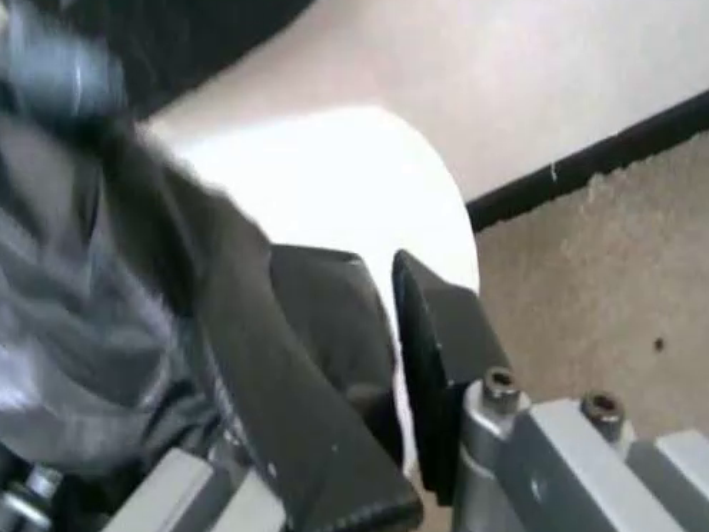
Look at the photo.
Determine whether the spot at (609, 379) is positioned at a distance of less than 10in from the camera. nope
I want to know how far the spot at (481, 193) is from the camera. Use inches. 26.5in
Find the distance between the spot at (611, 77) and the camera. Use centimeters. 53.9cm
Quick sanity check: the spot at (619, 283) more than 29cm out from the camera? yep
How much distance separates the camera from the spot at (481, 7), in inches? 18.6in
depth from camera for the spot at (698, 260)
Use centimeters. 55.9cm
